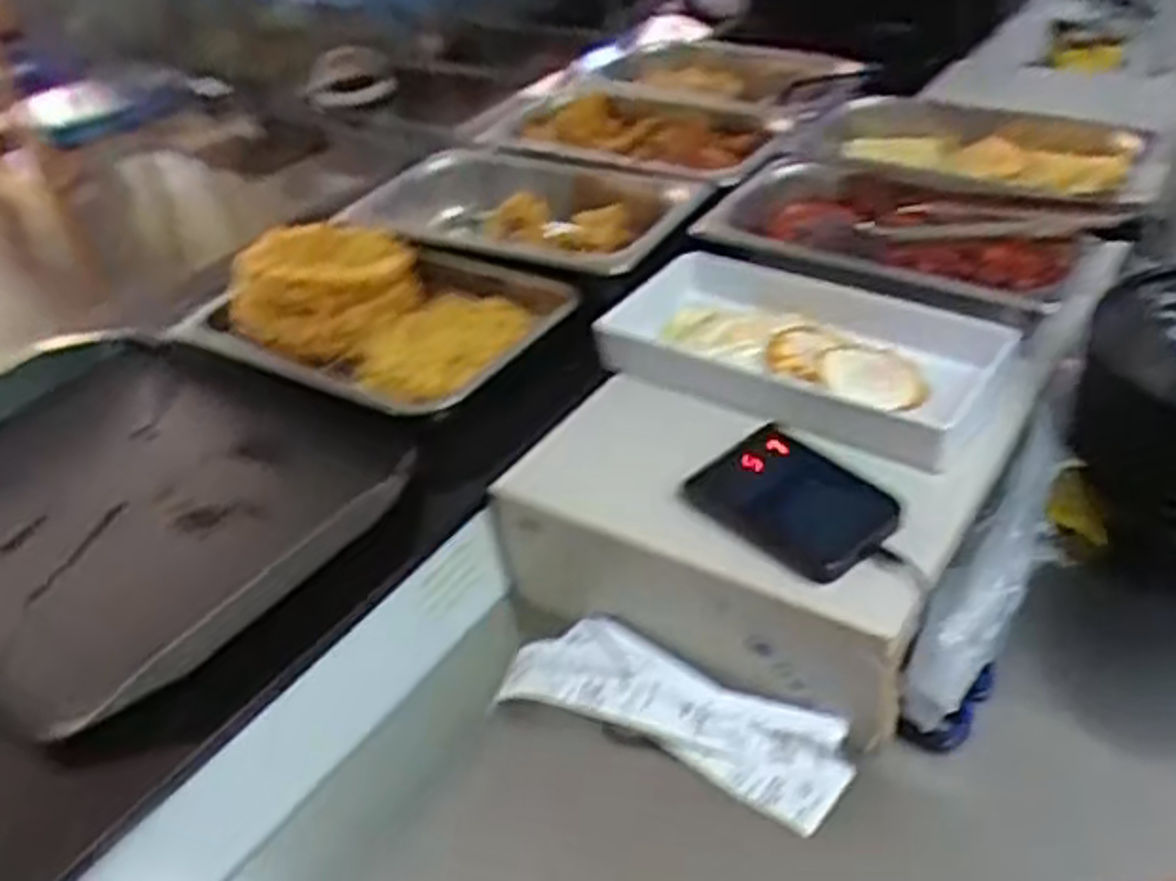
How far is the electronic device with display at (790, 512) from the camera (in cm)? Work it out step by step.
Opposite edges: (721, 455), (876, 553)
Physical span ≈ 12.1 cm
Apparent span = √((876 - 721)² + (553 - 455)²) = 183 px
Focal length ≈ 1060 px
Depth = focal length · physical span / apparent span = 1060 · 12.1 / 183 = 70.1 cm
